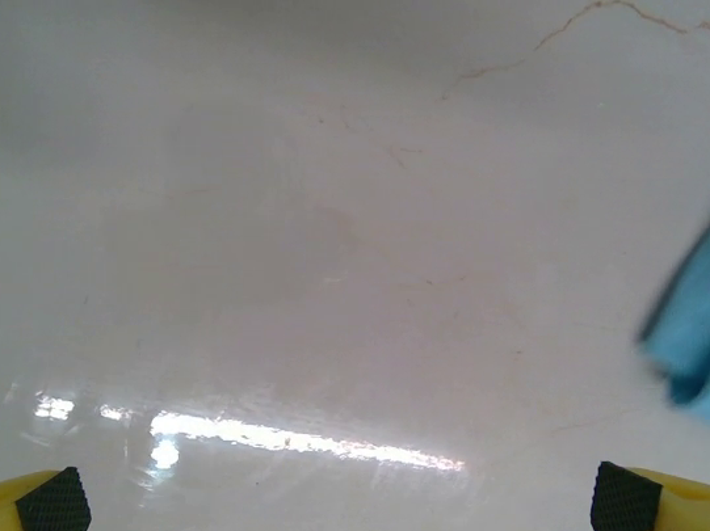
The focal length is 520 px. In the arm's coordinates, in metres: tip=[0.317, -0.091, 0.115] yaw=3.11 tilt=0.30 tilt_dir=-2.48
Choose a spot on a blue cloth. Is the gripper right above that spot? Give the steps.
Blue cloth: at (696, 337)
Going straight down, the gripper lands at: (272, 333)
Gap right in the picture ≈ 0.182 m
Gap up in the picture ≈ -0.015 m
Picture right, in the arm's axes = (cos(yaw), sin(yaw)) = (cos(3.11), sin(3.11)) = (-1.000, 0.032)
Picture up, in the arm's axes = (-sin(yaw), cos(yaw)) = (-0.032, -1.000)
Move = gap right * picture right + gap up * picture up = 0.182 * (-1.000, 0.032) + (-0.015) * (-0.032, -1.000) = (-0.182, 0.021) m
New position = tip + move = (0.317, -0.091) + (-0.182, 0.021) = (0.135, -0.070) m
Length of the move = sqrt((-0.182)^2 + 0.021^2) = 0.183 m
Lined up (within 0.02 m)? 0.183 >= 0.02, so no
